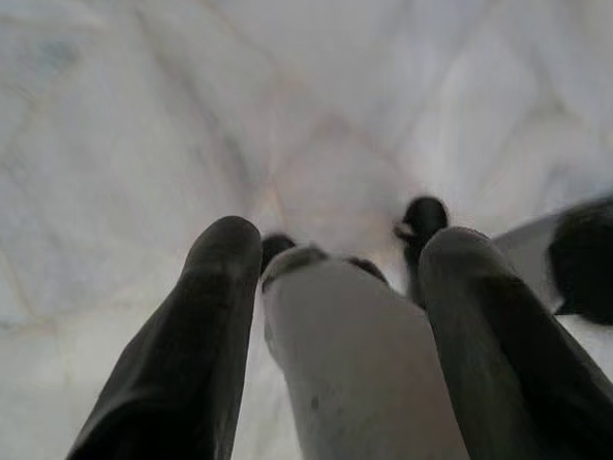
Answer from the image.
* **the point at (x=140, y=146) distance from lens (cm):** 59
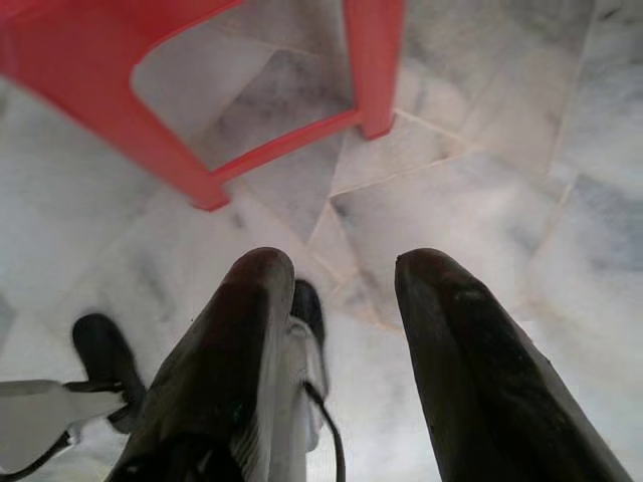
* **the point at (x=245, y=180) distance from lens (cm):** 63
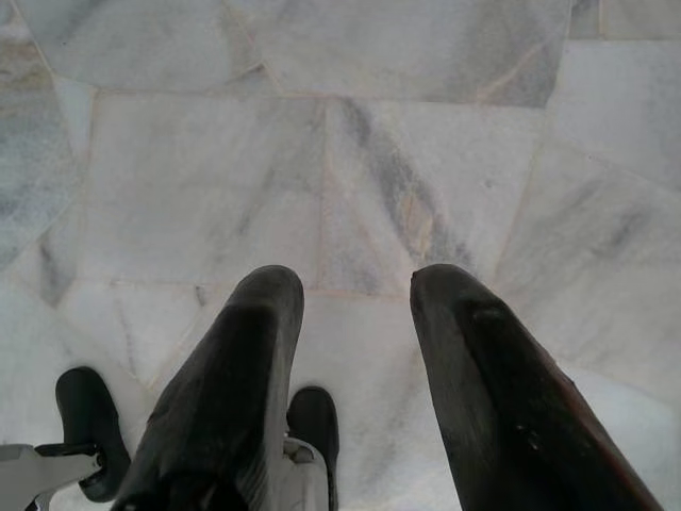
* **the point at (x=385, y=219) distance from lens (cm):** 67
